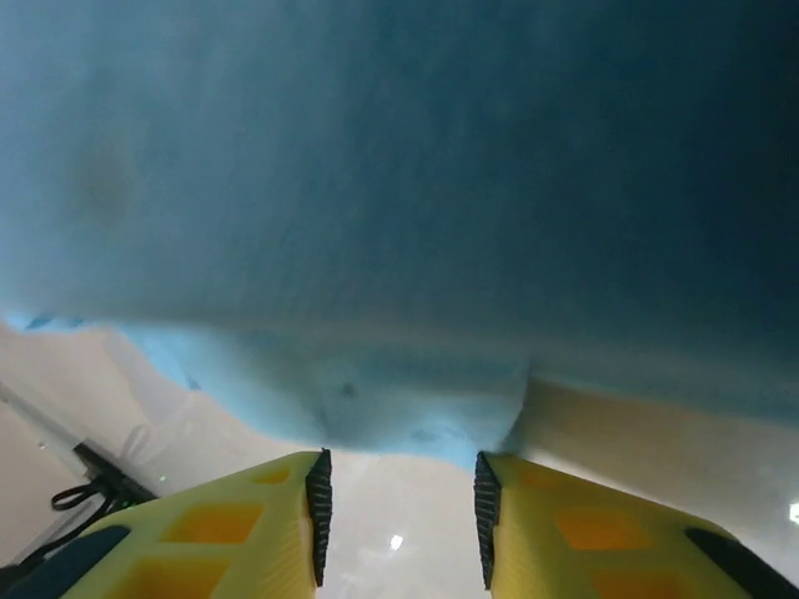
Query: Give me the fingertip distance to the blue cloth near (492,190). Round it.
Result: 2 inches in a straight line.
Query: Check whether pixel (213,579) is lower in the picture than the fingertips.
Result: Yes.
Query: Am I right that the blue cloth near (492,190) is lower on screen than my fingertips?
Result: No.
